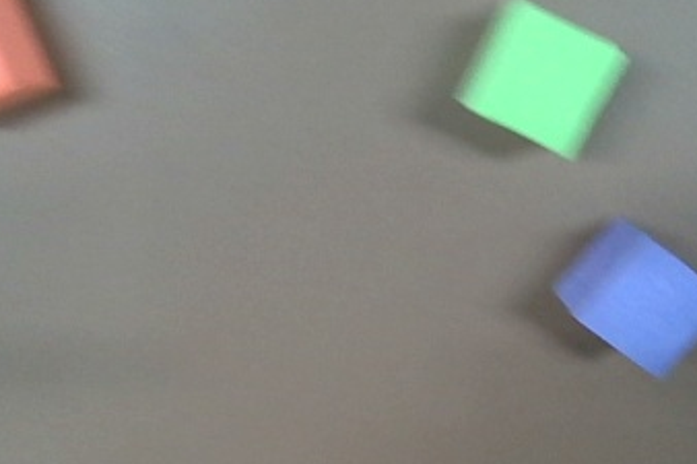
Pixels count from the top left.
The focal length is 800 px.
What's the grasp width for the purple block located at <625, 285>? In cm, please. 5.7 cm.
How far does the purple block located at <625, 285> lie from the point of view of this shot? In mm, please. 433 mm.
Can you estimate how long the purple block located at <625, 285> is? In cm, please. 8.1 cm.
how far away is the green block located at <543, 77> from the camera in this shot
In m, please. 0.405 m.
